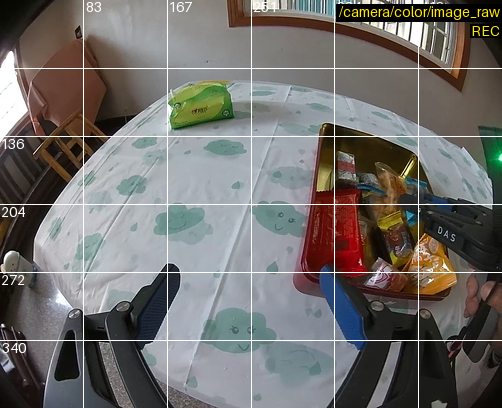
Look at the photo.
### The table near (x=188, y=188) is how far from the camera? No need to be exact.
26 centimeters

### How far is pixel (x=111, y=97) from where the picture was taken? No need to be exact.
141 centimeters

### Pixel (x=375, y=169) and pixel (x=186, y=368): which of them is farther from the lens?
pixel (x=375, y=169)

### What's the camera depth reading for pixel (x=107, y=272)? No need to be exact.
19 centimeters

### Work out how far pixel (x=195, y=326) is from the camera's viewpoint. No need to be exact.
16 centimeters

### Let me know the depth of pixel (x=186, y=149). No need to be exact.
31 centimeters

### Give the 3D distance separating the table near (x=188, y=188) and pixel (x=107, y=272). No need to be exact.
16 centimeters

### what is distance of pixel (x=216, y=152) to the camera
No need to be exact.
30 centimeters

